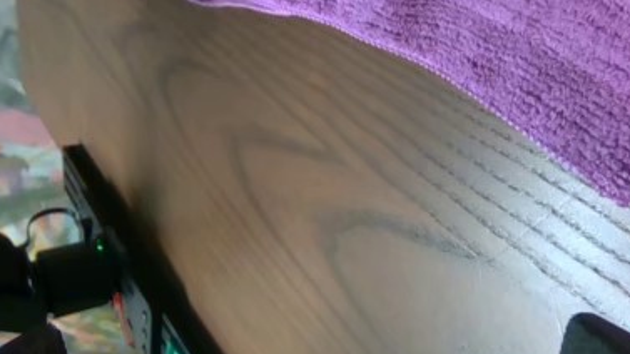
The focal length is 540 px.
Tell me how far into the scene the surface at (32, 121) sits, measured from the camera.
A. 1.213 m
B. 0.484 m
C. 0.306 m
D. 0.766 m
A
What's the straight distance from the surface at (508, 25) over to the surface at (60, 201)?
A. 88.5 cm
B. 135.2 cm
B
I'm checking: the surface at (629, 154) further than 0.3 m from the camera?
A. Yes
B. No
B
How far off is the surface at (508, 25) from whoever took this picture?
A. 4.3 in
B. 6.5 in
B
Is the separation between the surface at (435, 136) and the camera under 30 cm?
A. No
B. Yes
B
